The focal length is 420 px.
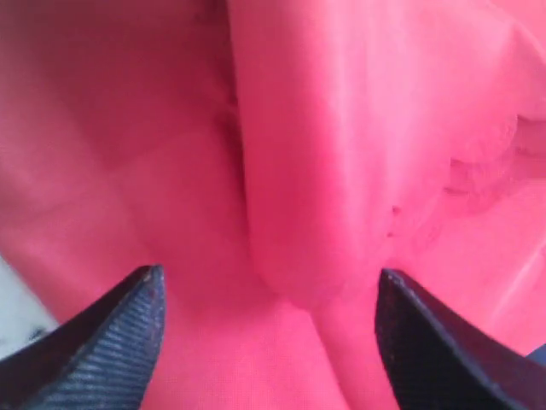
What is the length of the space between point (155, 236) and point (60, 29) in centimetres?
8.3

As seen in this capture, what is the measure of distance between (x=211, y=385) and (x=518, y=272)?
0.202 meters

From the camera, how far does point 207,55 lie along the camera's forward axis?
0.511ft

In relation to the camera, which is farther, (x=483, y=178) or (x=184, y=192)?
(x=483, y=178)

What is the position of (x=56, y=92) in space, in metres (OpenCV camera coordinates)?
(-0.071, -0.031, 0.140)

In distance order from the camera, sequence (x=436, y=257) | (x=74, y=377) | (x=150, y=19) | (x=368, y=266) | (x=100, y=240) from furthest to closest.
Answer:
(x=436, y=257) > (x=368, y=266) > (x=100, y=240) > (x=150, y=19) > (x=74, y=377)

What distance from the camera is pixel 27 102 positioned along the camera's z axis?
138mm

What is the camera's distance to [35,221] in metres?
0.153

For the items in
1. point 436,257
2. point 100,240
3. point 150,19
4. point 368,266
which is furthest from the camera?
point 436,257

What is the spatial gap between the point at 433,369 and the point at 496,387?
20 millimetres

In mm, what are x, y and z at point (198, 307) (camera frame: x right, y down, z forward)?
(-34, 57, 195)

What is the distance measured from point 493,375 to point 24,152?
0.147m

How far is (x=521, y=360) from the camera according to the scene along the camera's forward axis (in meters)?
0.075

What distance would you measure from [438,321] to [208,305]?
130 millimetres

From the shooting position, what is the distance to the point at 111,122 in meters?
0.151

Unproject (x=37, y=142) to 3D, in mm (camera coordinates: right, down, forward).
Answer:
(-79, -15, 144)

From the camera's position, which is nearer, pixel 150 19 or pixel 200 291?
pixel 150 19

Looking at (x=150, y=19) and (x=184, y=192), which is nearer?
(x=150, y=19)

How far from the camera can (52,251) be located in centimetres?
16.0

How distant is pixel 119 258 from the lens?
0.171 meters

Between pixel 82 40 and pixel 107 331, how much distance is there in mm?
99

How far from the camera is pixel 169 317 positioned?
0.190 meters

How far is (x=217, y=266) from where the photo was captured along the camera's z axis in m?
0.192
